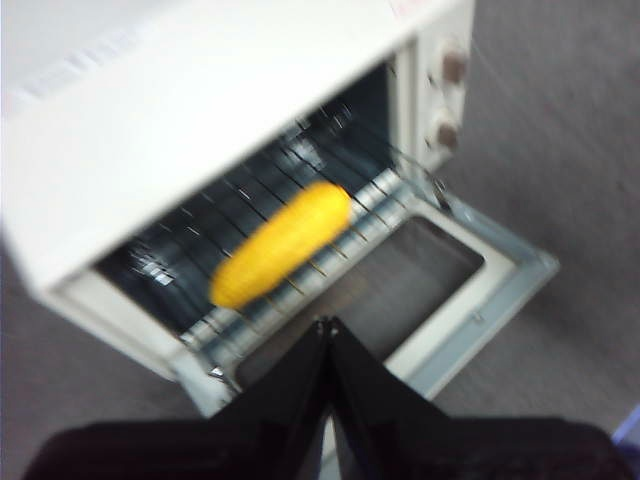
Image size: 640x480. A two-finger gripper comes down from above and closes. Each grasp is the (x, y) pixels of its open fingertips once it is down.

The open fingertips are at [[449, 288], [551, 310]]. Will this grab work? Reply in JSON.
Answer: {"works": true}

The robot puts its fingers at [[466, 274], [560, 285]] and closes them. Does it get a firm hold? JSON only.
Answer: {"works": true}

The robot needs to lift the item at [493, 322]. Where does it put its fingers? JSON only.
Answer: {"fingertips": [[461, 279], [560, 297]]}

